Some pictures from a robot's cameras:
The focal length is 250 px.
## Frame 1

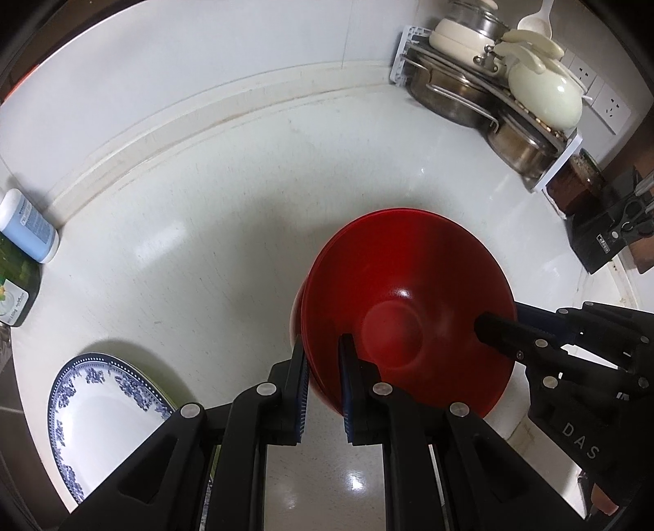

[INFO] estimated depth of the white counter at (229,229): 0.235 meters
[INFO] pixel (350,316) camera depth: 0.144 meters
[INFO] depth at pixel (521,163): 0.329 meters
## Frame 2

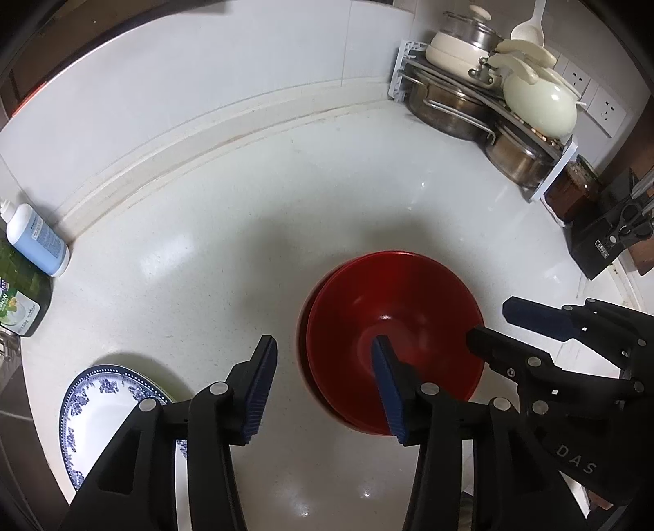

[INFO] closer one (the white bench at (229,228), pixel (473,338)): pixel (473,338)
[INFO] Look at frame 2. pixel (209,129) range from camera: 0.301 meters
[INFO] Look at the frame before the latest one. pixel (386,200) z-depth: 0.269 meters
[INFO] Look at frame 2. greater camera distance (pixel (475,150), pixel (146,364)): pixel (475,150)
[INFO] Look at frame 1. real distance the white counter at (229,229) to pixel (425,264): 0.185 meters
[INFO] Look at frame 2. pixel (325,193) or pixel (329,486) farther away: pixel (325,193)
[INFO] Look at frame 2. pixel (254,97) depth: 0.313 meters
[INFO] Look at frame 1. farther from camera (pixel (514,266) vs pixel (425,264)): pixel (514,266)
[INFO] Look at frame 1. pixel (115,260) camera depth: 0.209 meters
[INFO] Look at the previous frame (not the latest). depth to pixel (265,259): 0.226 meters
